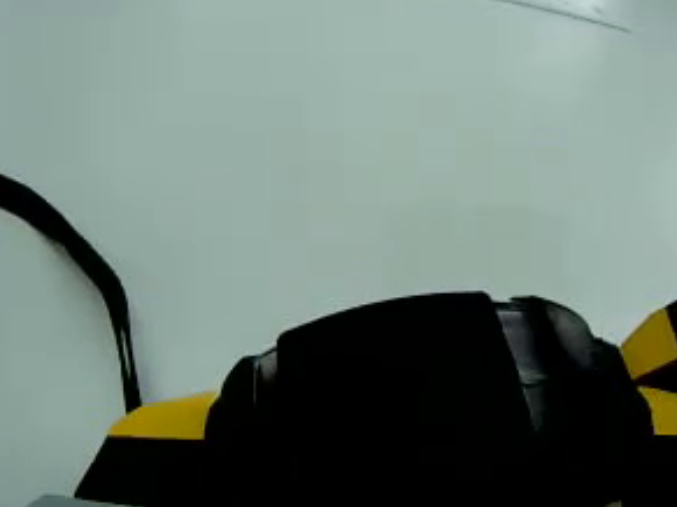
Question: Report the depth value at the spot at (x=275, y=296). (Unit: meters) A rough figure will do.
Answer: ~0.18 meters

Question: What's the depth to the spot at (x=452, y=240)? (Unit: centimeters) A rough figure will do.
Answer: ~21 centimeters

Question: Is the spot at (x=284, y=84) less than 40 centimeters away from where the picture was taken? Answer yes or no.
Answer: yes

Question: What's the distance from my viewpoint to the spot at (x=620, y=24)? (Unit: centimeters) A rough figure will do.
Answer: ~46 centimeters

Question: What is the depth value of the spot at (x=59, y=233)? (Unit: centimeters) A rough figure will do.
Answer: ~17 centimeters

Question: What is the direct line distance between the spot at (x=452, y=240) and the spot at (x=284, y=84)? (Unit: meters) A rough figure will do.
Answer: ~0.13 meters

